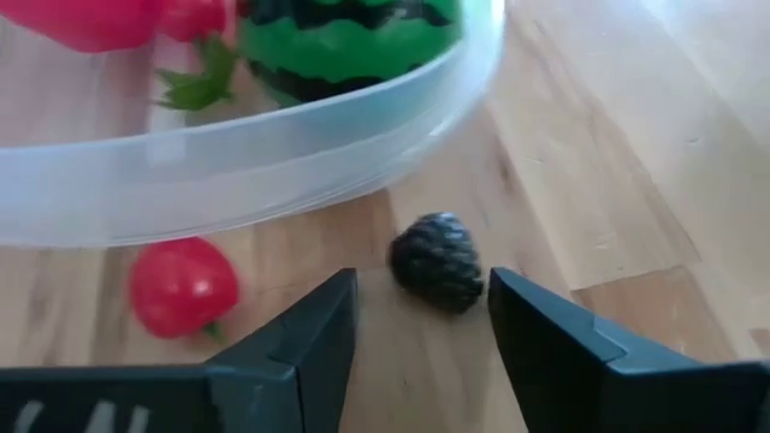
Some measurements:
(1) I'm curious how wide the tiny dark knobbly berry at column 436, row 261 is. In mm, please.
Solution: about 27 mm
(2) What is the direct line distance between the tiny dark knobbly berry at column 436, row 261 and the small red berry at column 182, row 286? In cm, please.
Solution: about 6.3 cm
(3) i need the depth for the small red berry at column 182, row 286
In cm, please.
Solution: about 9.2 cm
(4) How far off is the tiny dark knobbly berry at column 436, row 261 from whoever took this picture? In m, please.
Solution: about 0.103 m
